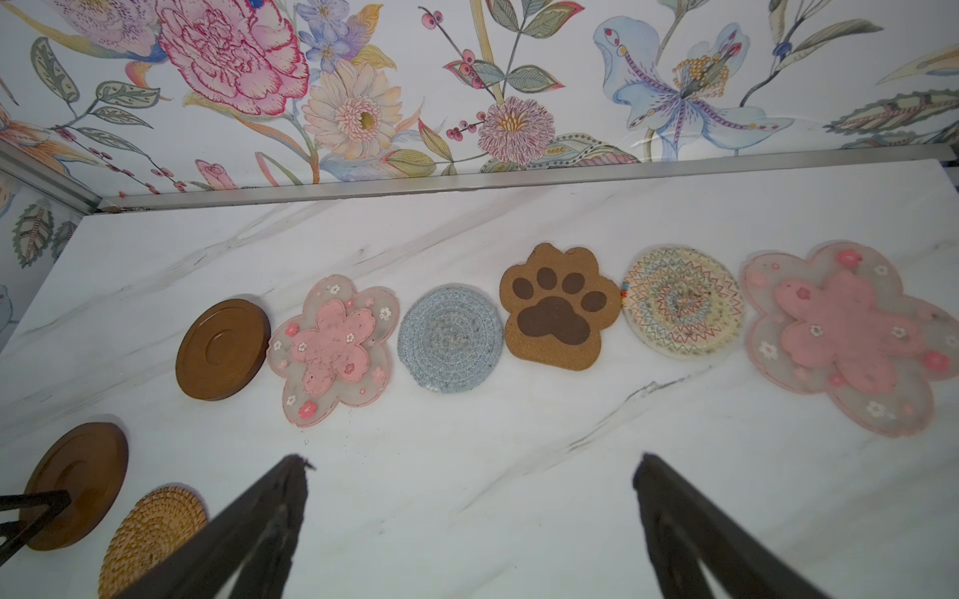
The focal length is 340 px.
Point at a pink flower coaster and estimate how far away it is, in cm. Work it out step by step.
Location: (327, 352)
Endpoints: (272, 369), (396, 322)
Apparent size = √((396 − 272)² + (369 − 322)²) = 133 px
Actual size ≈ 14.5 cm
Distance from the camera = focal length × actual size ÷ apparent size = 340 × 14.5 ÷ 133 = 37.1 cm
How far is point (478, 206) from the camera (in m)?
0.406
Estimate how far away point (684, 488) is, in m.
0.076
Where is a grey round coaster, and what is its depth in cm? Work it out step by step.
Location: (451, 329)
Endpoints: (413, 377), (489, 301)
Apparent size = √((489 − 413)² + (377 − 301)²) = 107 px
Actual size ≈ 10.4 cm
Distance from the camera = focal length × actual size ÷ apparent size = 340 × 10.4 ÷ 107 = 33.0 cm
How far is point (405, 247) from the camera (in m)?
0.401
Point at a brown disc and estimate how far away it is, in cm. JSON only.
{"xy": [221, 354], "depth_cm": 38.0}
